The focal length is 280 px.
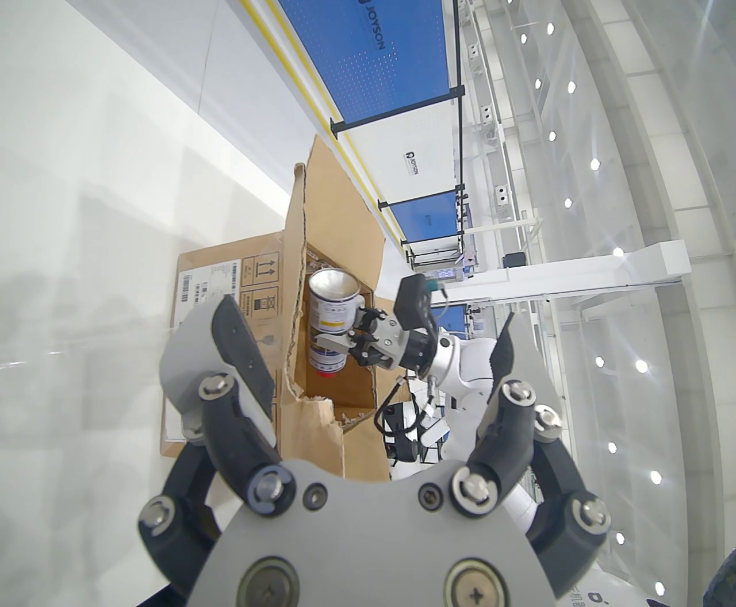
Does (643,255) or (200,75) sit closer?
(200,75)

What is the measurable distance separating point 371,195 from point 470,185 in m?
3.356

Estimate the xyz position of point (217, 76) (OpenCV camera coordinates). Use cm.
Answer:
(-72.6, -104.9, 119.7)

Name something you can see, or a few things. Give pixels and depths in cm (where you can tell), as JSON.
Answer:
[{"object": "box", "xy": [230, 287]}, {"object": "can", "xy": [333, 312], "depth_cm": 35.5}]

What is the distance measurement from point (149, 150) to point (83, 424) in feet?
1.000

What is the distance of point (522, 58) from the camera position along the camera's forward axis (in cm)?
587.1

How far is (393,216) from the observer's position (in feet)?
13.539

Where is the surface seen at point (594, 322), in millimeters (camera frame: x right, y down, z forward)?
(4717, 416, 5745)

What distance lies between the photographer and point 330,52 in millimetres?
1807

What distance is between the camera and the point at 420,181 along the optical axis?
127.41 inches

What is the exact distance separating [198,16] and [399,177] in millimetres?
2364

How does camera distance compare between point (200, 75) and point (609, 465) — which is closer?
point (200, 75)

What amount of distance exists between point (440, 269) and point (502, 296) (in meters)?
1.369

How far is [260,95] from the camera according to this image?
1.501m

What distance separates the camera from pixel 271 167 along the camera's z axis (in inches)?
61.63

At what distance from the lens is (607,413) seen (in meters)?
5.399

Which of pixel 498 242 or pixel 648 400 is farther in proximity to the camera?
pixel 498 242

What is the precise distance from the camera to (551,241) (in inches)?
233.39
